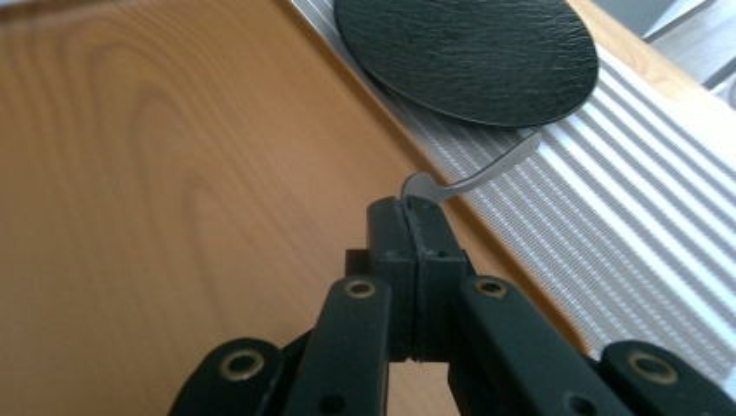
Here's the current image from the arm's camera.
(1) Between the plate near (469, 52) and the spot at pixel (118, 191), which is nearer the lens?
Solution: I'd say the spot at pixel (118, 191).
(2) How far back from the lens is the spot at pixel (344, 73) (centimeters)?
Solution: Approximately 25.7cm.
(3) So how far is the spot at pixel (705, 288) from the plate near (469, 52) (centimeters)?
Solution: Somewhere around 21.8cm.
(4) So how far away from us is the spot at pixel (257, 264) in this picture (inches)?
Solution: 7.5in, roughly.
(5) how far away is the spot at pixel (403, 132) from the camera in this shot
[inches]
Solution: I'd estimate 9.2in.
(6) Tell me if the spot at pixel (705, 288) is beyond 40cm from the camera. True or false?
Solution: false
